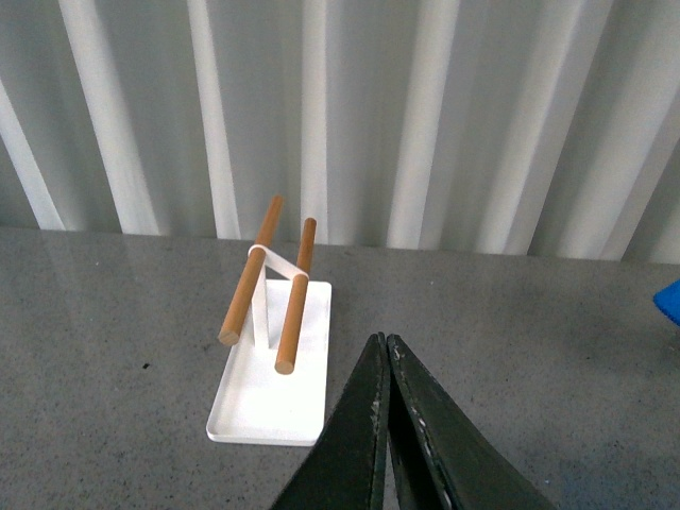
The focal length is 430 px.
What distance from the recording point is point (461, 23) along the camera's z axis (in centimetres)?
51.5

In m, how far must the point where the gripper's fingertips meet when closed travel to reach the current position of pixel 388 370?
0.018

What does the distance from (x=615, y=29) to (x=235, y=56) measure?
0.493 metres

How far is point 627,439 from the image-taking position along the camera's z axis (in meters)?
0.416

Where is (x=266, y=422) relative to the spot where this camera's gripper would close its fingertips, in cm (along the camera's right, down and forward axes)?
(-7.9, 13.3, 30.3)

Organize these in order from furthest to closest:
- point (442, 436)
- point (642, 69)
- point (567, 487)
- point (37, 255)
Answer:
point (37, 255) > point (642, 69) > point (567, 487) > point (442, 436)

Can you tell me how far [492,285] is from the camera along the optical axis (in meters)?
0.635

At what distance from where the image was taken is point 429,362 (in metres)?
0.488

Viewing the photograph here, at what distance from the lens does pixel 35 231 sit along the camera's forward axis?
69.6cm

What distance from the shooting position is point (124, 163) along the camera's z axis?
62.8 cm

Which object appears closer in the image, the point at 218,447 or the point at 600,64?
the point at 218,447

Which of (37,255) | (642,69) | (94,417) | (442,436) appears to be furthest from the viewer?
(37,255)

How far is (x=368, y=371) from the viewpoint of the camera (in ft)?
0.272

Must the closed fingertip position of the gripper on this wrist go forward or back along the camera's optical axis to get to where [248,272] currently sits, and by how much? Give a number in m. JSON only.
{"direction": "forward", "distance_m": 0.260}

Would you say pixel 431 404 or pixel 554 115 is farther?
pixel 554 115

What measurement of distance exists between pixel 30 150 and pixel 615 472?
0.822 metres

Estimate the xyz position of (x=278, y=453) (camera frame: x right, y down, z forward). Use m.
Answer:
(-0.055, 0.173, 0.381)

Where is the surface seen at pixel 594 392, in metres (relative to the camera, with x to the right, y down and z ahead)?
(0.281, 0.145, 0.463)

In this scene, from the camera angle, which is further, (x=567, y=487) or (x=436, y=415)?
(x=567, y=487)

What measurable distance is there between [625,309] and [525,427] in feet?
0.991

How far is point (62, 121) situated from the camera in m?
0.629

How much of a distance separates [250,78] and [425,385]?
1.900ft

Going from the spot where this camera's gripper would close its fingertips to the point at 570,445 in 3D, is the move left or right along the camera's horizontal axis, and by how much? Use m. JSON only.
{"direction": "right", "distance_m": 0.214}

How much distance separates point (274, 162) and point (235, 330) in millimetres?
406

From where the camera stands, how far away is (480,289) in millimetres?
622

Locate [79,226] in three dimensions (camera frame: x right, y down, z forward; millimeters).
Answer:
(-441, -58, 713)

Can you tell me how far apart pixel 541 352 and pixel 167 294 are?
1.594 feet
